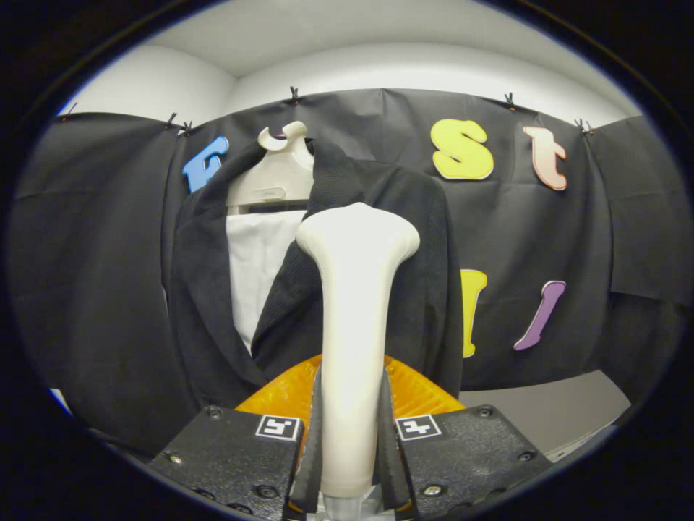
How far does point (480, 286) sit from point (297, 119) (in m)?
0.86

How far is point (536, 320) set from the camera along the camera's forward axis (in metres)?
0.55

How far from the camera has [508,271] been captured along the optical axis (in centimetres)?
56.2

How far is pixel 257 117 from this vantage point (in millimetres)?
685

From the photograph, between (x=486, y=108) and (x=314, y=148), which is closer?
(x=314, y=148)

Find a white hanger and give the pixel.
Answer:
(276,174)

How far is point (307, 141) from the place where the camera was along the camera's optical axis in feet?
0.87

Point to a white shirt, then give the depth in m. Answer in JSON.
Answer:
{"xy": [256, 268], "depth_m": 0.237}

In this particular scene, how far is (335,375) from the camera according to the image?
0.10 meters

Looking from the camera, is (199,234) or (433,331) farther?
(199,234)

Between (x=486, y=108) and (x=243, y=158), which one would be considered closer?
(x=243, y=158)

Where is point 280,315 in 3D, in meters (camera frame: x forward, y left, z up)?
(0.207, 0.062, -0.058)

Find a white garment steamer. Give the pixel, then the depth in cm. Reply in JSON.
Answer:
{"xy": [354, 303], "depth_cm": 12.3}

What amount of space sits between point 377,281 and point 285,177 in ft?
0.65

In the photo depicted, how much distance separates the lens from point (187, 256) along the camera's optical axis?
9.49 inches

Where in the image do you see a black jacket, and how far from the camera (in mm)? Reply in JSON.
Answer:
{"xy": [412, 289], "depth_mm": 210}

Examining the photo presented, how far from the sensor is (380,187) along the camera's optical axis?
8.90 inches

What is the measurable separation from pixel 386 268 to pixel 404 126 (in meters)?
0.68

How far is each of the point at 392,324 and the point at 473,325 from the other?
53.9 cm

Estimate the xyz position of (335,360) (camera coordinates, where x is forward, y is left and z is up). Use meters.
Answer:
(0.109, 0.006, -0.059)

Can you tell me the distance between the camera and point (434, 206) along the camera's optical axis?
0.753 ft
